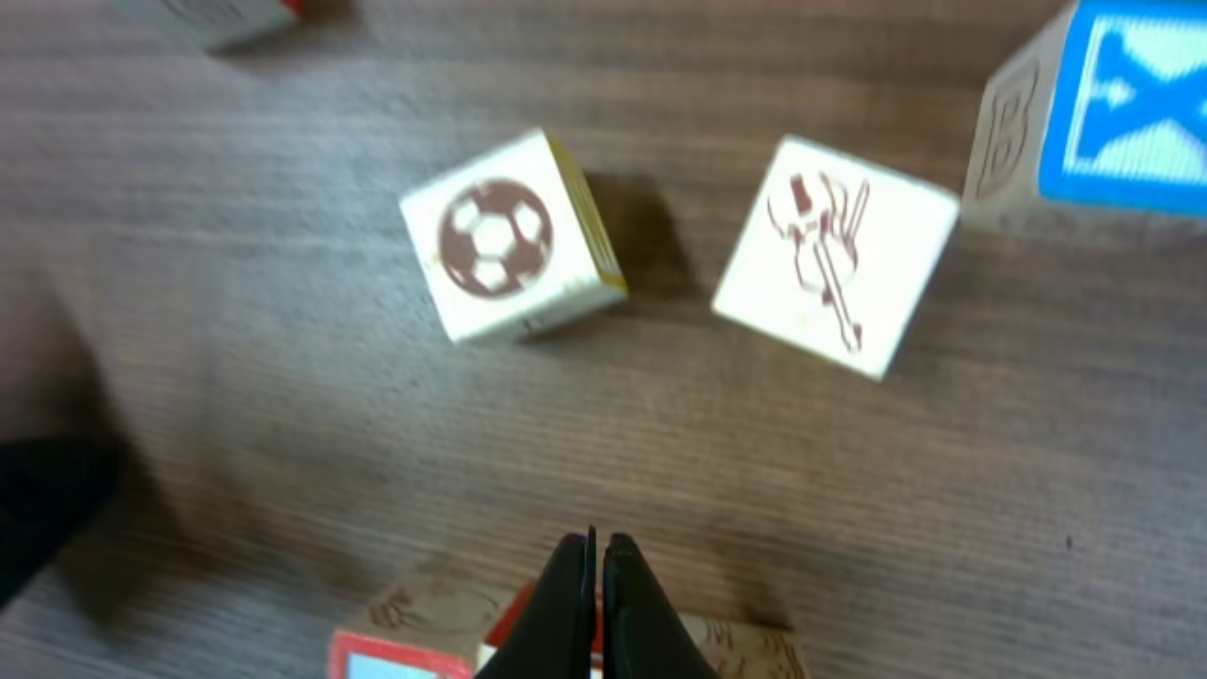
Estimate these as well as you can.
To fit around the violin cube at pixel (834, 255), the fingers should spread 0.03 m.
Between the violin cube at pixel (834, 255) and the pale cube at pixel (745, 649), the one more in the foreground is the violin cube.
Relative to the camera, the soccer-ball cube at pixel (506, 234) sits at a depth of 0.11 m.
